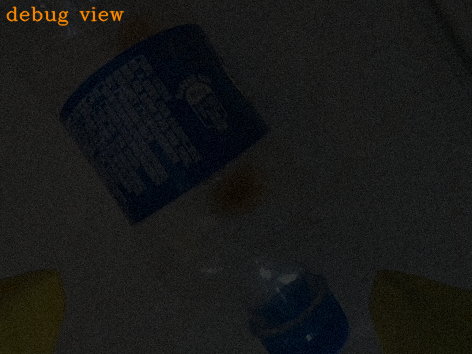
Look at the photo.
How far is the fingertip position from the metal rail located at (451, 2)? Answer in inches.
Estimated at 5.4 in.

